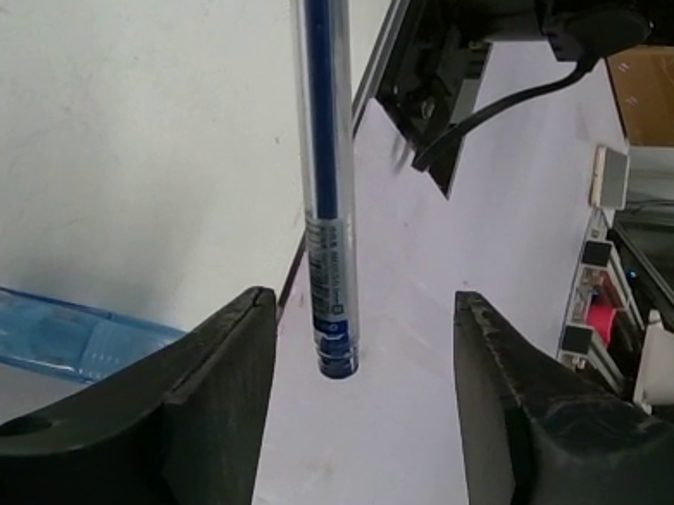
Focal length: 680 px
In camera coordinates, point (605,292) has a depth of 834 mm.
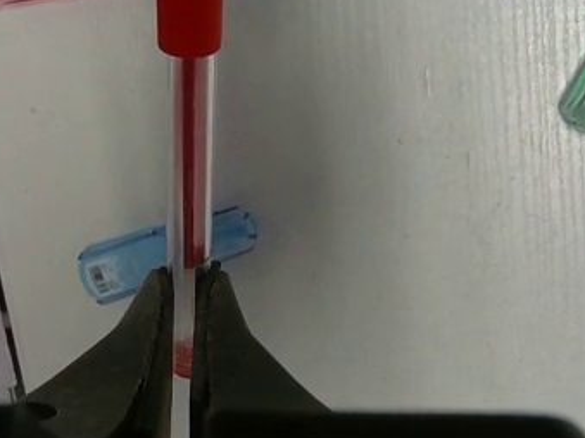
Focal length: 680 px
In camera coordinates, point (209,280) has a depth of 133 mm.
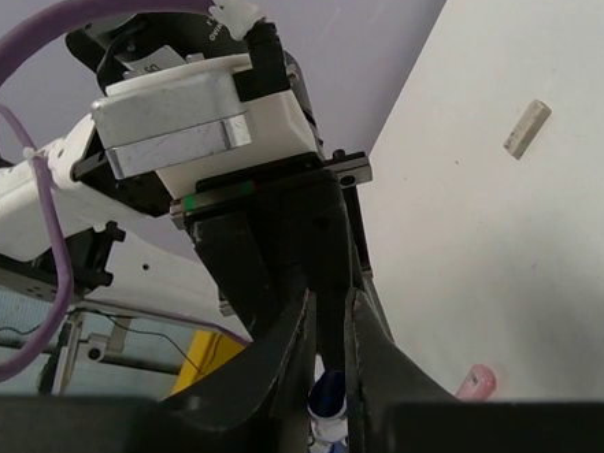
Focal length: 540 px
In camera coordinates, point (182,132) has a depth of 163 mm.
